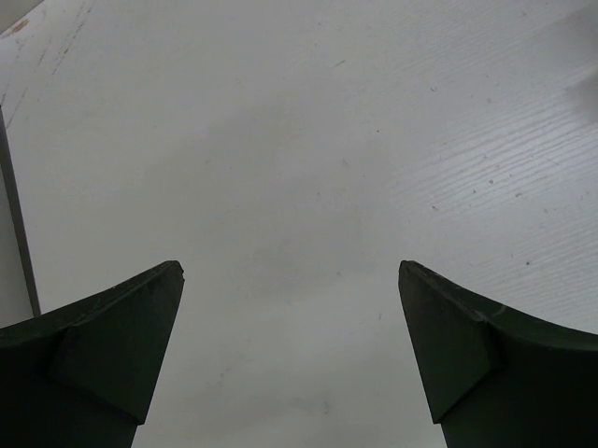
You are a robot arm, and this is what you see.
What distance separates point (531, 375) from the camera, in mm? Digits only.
64
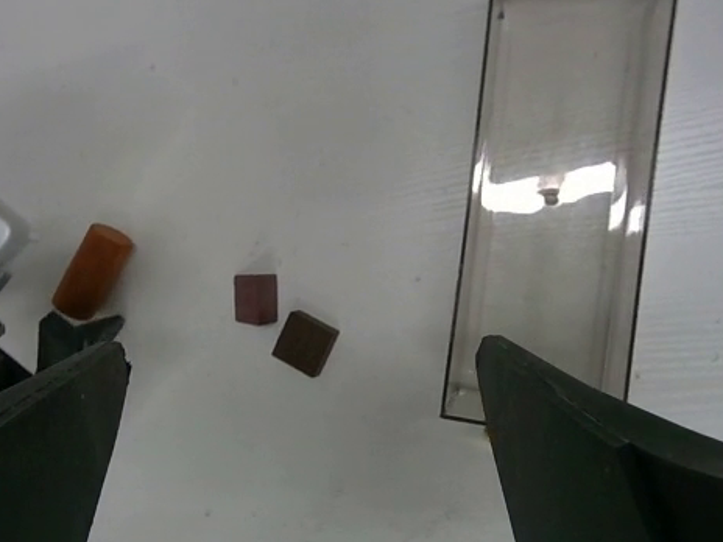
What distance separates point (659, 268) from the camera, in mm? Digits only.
321
